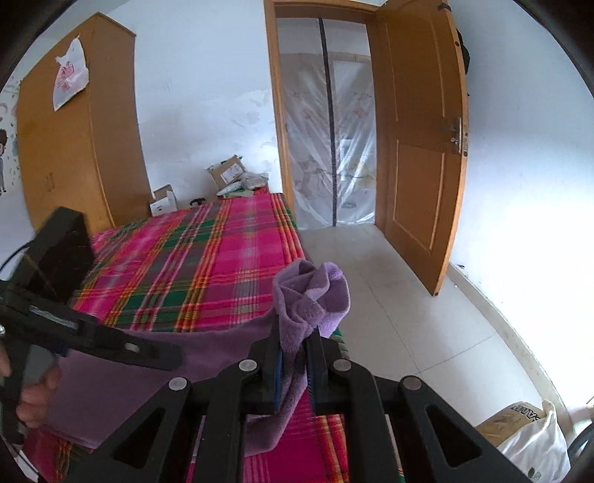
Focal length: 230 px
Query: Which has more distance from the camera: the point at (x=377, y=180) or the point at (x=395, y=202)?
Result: The point at (x=377, y=180)
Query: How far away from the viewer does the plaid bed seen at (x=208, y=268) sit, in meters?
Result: Approx. 0.35m
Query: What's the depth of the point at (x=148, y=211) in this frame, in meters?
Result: Approx. 1.32m
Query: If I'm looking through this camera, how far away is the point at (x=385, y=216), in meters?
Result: Approx. 1.77m
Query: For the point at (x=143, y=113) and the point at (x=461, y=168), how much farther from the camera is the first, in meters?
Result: Approx. 0.28m
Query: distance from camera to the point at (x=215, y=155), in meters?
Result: Approx. 1.34m
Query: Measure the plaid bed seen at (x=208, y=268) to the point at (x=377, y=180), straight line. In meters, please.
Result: Approx. 1.85m
